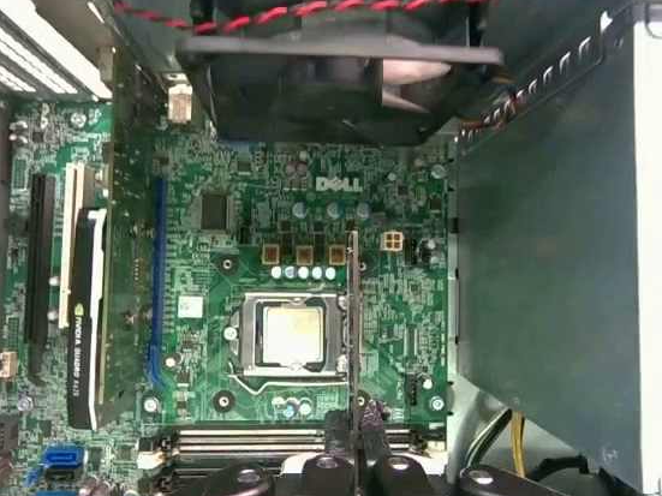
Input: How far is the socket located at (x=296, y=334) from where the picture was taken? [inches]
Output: Its depth is about 10.2 in.
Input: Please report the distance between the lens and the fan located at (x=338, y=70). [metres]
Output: It's 0.156 m away.
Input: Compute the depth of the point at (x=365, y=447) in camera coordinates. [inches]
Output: The depth is 4.8 in.
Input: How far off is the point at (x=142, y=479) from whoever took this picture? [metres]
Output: It's roughly 0.239 m from the lens.
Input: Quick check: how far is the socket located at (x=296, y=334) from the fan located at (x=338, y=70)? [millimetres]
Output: I'd say 150 mm.
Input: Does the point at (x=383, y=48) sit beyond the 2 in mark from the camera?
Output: yes
